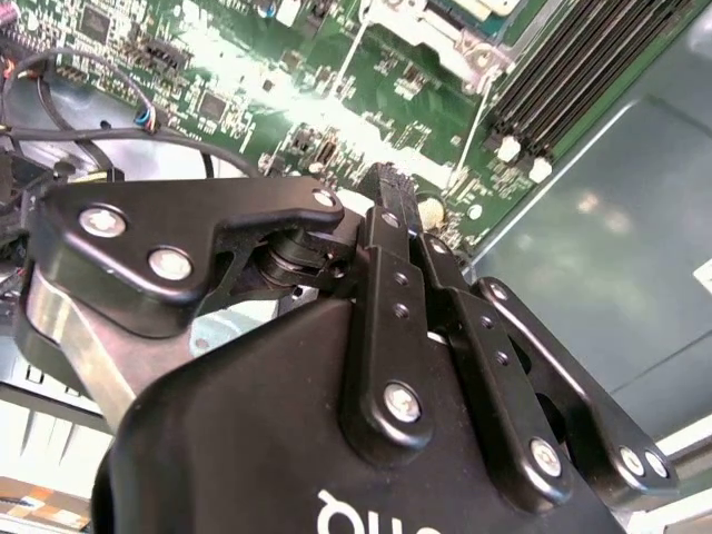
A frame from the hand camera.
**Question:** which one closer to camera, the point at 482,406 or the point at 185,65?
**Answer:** Looks like the point at 482,406.

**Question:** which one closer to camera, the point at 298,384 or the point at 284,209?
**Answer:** Looks like the point at 298,384.

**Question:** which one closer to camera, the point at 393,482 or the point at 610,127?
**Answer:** Looks like the point at 393,482.

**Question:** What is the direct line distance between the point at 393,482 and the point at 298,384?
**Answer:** Somewhere around 0.020 meters.

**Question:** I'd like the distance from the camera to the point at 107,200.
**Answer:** Roughly 0.076 meters.

